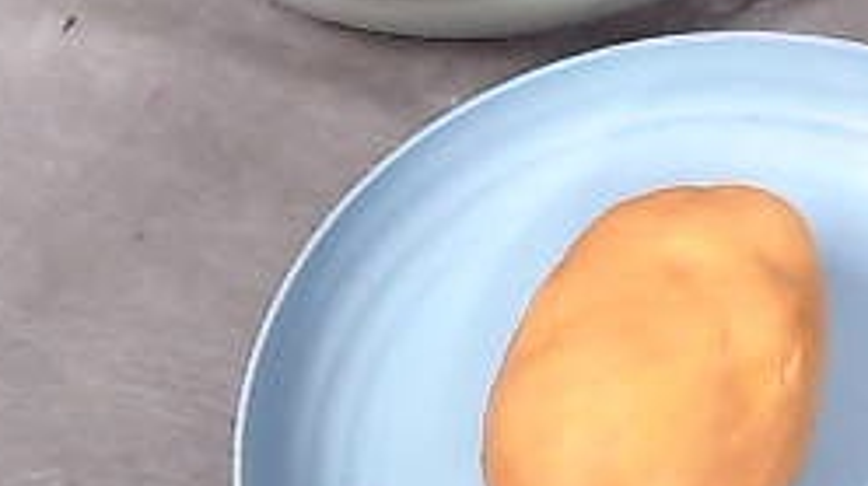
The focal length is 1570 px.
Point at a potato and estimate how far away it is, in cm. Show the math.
Position in the image: (652, 403)
Endpoints: (515, 334), (799, 462)
Apparent size = √((799 − 515)² + (462 − 334)²) = 312 px
True size ≈ 6.0 cm
Distance = focal length × true size ÷ apparent size = 1570 × 6.0 ÷ 312 = 30.2 cm
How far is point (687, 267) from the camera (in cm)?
30.6
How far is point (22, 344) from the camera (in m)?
0.418
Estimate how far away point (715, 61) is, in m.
0.378
